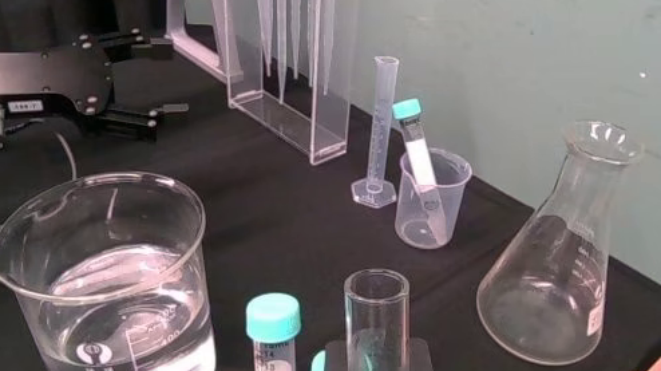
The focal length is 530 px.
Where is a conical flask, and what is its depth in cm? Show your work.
Position in the image: (541, 296)
Opposite edges: (528, 361), (583, 120)
Size in pixels = sqrt((583 - 528)**2 + (361 - 120)**2) = 247 px
Physical size ~ 15.8 cm
Distance from the camera = focal length * physical size / size in pixels = 530 * 15.8 / 247 = 33.9 cm
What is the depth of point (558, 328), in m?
0.329
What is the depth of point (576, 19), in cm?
65.3
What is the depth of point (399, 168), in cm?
52.8
